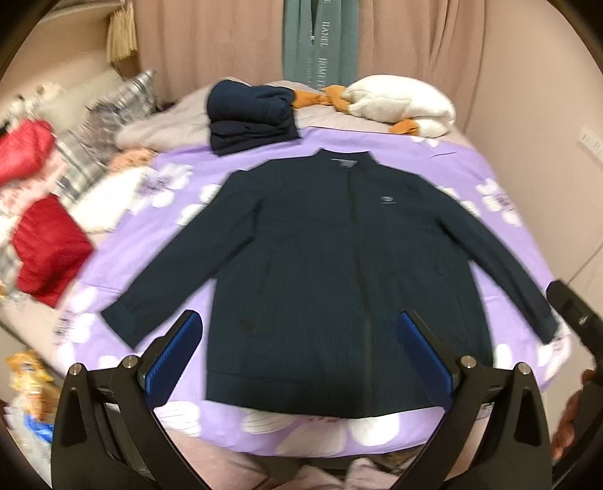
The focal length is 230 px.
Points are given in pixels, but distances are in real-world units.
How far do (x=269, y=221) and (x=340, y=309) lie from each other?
22.2 centimetres

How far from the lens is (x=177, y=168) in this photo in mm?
662

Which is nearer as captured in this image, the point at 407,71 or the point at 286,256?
the point at 286,256

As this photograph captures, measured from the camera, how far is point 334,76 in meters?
1.122

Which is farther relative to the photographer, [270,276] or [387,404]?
[270,276]

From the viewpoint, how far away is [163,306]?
34.5 cm

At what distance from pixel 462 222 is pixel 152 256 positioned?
71.0 cm

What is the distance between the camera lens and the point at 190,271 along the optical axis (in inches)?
15.33

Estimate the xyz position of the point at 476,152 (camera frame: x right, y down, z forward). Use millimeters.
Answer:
(733, -398, 709)

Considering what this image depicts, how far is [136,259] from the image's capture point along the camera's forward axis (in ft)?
1.384

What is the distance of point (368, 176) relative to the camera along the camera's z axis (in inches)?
23.41

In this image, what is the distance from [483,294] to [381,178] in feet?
1.302

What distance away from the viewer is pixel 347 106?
2.622ft

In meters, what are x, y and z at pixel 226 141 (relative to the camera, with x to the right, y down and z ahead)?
(-0.248, -0.348, 0.687)

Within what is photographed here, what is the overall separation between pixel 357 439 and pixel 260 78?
161.5 cm

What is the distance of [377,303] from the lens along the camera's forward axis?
34.5 cm

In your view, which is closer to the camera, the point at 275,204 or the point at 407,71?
the point at 275,204

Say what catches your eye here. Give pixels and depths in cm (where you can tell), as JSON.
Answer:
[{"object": "folded dark navy garment", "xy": [251, 117], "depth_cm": 66.2}, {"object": "dark navy zip jacket", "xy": [332, 264], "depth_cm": 39.3}, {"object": "purple flowered sheet", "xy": [516, 237]}]
